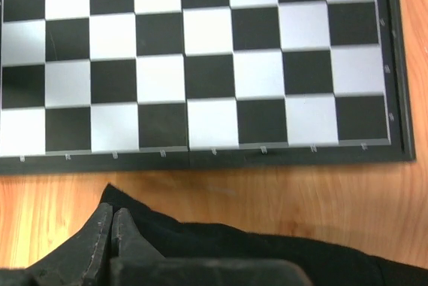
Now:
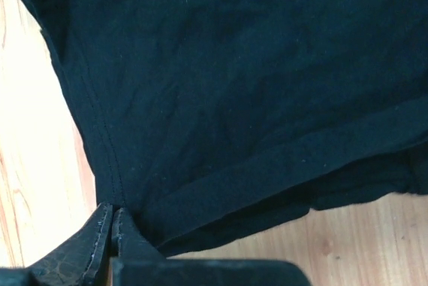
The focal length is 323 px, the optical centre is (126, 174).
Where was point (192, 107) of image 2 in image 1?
out of view
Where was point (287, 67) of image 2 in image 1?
out of view
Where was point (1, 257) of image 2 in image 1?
out of view
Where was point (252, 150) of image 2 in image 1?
out of view
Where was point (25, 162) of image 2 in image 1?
out of view
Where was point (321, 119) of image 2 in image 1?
out of view
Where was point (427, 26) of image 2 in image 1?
out of view
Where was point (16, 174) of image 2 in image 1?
out of view
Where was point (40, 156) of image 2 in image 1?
out of view
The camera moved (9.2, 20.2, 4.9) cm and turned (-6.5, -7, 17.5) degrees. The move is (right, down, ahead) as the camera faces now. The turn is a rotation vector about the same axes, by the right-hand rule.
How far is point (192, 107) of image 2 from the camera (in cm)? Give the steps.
In image 1: out of view, so can't triangulate
Depth by eye ~ 19.3 cm
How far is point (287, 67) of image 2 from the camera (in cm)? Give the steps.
In image 1: out of view, so can't triangulate
Depth by eye ~ 18.2 cm
